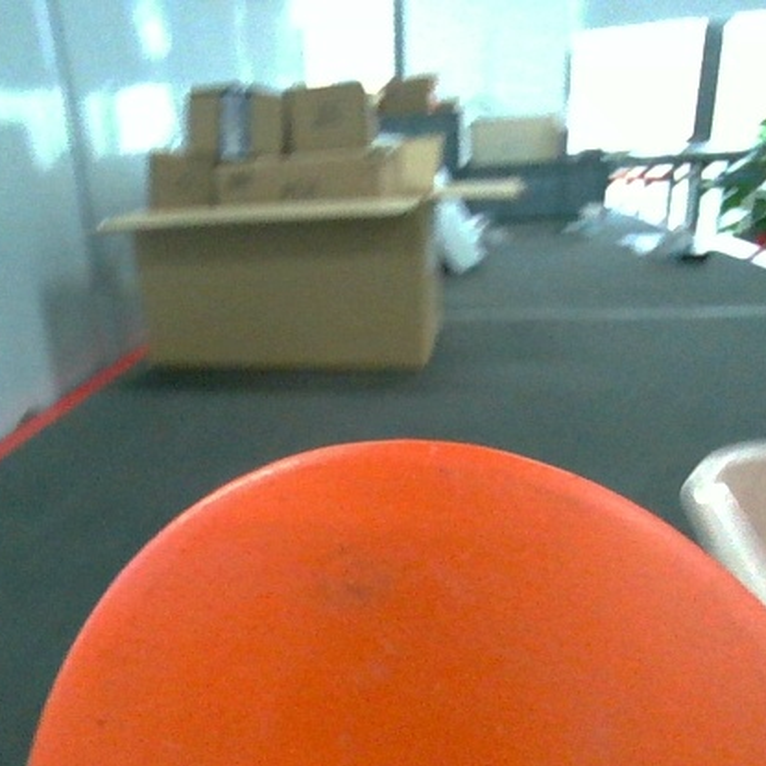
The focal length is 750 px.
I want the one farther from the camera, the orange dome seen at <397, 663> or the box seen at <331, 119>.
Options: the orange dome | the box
the box
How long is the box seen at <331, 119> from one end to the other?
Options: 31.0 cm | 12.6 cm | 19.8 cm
12.6 cm
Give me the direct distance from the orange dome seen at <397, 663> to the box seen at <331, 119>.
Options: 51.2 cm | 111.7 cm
111.7 cm
